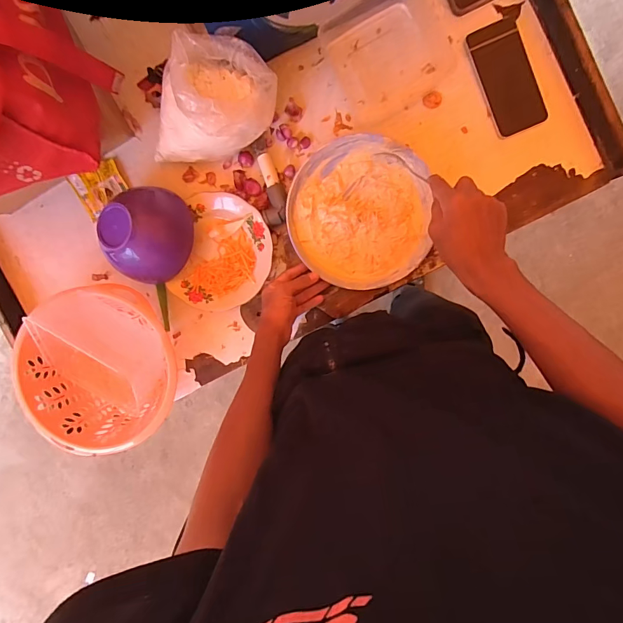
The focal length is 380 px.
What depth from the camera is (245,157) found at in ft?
1.985

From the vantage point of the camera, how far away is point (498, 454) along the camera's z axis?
0.375 metres

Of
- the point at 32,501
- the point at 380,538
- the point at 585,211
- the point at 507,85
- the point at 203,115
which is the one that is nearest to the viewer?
the point at 380,538

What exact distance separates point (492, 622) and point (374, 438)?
17.8cm

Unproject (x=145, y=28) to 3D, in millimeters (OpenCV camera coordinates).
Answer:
(-268, -456, 615)

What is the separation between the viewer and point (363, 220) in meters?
0.578

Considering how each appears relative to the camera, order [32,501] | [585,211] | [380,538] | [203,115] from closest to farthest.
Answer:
[380,538]
[203,115]
[585,211]
[32,501]

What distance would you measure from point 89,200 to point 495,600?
0.741 meters

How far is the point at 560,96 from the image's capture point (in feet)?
1.862

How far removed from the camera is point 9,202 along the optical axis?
620mm

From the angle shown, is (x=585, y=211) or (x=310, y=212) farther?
(x=585, y=211)

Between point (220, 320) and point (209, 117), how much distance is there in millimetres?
301

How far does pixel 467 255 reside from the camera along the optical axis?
0.412 m

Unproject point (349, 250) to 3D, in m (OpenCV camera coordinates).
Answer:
(0.060, -0.095, 0.589)

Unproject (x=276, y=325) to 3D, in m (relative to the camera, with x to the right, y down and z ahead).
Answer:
(-0.047, 0.020, 0.521)

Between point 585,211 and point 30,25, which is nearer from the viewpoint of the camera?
point 30,25

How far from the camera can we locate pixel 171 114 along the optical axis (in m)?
0.531

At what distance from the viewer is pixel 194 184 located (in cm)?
61.8

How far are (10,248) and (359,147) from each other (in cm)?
59.6

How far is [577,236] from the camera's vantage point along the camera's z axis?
49.32 inches

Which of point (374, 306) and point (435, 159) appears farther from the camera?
point (374, 306)

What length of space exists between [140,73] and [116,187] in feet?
0.606

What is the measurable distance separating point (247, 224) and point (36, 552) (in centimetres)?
161.0
